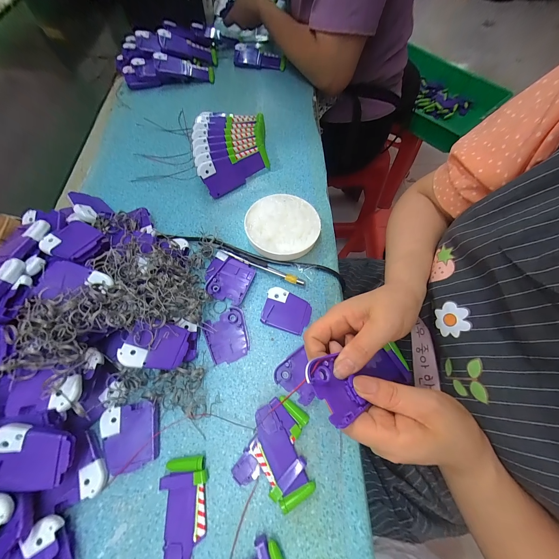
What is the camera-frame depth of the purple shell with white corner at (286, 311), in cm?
31.4
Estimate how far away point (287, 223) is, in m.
0.341
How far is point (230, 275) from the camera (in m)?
0.321
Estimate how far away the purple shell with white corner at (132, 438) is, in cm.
24.8
